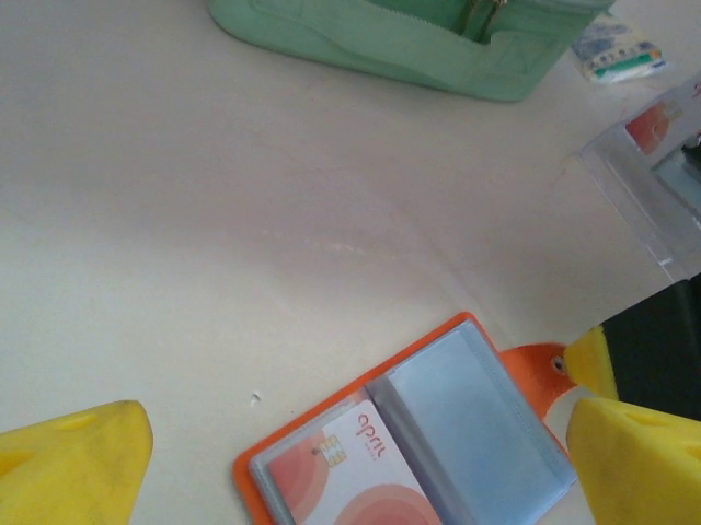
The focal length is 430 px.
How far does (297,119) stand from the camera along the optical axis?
0.269 metres

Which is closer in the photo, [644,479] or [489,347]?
[644,479]

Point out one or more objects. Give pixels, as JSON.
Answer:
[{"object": "clear case", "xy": [646, 176]}]

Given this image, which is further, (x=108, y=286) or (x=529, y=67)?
(x=529, y=67)

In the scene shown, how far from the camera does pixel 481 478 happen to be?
0.679 ft

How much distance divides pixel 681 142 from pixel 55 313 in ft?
1.250

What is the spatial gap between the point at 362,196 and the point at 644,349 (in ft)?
0.527

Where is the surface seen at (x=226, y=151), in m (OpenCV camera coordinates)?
(-0.072, -0.064, 0.248)

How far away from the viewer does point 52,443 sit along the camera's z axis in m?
0.072

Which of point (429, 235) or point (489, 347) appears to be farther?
point (429, 235)

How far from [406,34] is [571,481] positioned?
10.32 inches

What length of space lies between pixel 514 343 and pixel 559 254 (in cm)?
7.6

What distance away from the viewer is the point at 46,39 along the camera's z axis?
0.246 meters

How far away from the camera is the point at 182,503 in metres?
0.178

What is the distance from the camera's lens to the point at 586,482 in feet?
0.286

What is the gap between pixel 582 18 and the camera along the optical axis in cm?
26.0

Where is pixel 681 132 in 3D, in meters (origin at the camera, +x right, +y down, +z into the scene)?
(0.221, -0.086, 0.285)

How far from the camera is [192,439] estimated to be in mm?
188
